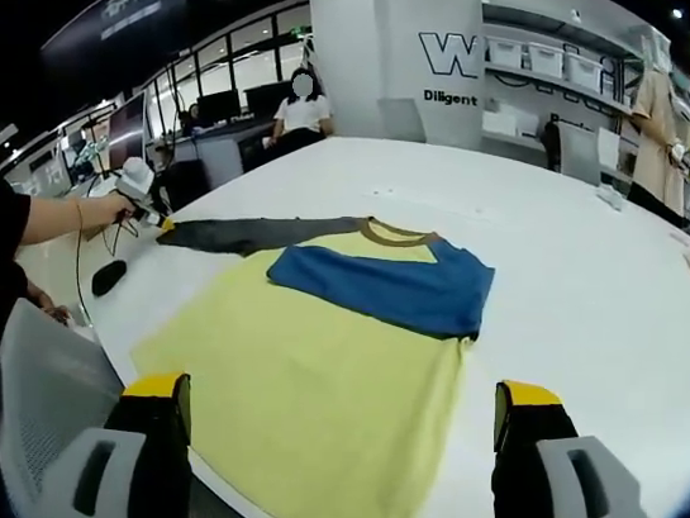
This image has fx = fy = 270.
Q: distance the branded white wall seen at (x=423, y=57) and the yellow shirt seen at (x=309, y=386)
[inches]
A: 109.8 in.
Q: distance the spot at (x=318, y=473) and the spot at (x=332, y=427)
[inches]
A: 1.8 in.
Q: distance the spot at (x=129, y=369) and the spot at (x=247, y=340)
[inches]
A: 6.9 in.
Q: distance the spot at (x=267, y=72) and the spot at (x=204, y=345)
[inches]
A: 163.9 in.
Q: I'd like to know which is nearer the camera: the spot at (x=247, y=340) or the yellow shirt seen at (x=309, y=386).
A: The yellow shirt seen at (x=309, y=386).
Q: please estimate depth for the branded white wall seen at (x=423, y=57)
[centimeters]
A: 194.8 cm.
